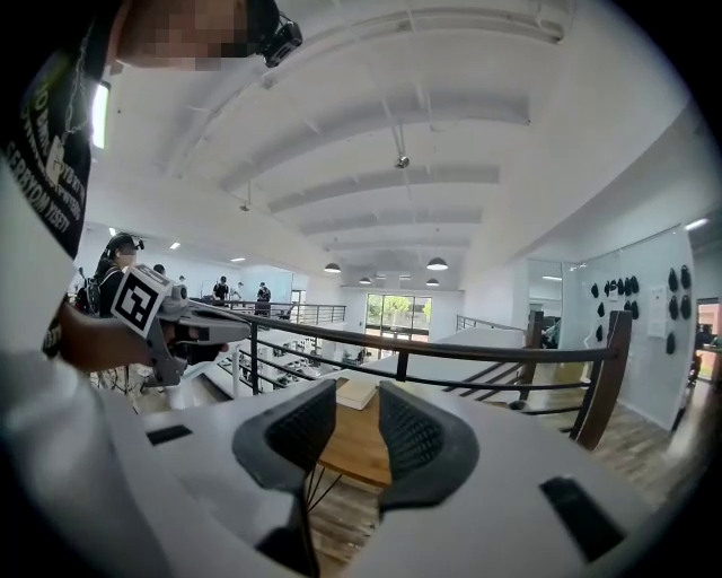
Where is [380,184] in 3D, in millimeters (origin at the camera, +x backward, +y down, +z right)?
(-3146, -2245, 406)

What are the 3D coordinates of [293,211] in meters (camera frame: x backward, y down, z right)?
(-4.421, -2.350, -1.908)

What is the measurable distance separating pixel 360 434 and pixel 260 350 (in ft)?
16.96

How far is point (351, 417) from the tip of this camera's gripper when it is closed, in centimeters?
70.7

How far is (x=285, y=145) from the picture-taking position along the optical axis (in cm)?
212.0

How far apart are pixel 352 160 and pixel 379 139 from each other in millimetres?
689

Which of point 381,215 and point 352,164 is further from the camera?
point 381,215

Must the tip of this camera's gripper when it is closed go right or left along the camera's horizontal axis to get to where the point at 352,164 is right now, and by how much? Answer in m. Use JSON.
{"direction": "left", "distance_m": 0.147}

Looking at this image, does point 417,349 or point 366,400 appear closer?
point 366,400

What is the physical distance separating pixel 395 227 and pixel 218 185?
4764mm

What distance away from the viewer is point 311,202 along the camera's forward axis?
3.77 m

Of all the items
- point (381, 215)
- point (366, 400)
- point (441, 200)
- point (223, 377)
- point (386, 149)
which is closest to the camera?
point (366, 400)

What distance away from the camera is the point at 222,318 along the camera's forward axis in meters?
0.23

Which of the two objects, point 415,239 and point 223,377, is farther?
point 415,239

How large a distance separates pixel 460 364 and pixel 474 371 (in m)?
0.22

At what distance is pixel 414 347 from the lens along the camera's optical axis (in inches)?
36.46

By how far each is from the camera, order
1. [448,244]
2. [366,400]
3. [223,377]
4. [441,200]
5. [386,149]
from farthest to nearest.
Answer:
[448,244], [441,200], [386,149], [223,377], [366,400]

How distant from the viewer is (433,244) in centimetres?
526.9

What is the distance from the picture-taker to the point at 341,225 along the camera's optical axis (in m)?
4.97

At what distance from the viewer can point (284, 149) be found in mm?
2203

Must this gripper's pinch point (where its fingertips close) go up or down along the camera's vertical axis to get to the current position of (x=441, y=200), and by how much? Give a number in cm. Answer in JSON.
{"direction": "up", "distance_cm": 223.8}

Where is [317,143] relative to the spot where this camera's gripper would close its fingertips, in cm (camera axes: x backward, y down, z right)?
(-192.0, -228.9, -63.7)

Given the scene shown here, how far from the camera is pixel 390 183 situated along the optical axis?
10.103 feet

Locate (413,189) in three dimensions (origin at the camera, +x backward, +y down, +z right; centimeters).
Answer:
(-323.2, -224.0, 111.9)

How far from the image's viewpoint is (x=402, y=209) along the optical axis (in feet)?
13.62

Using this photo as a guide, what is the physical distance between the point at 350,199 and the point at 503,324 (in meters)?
4.44

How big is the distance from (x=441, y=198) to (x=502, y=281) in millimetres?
2274
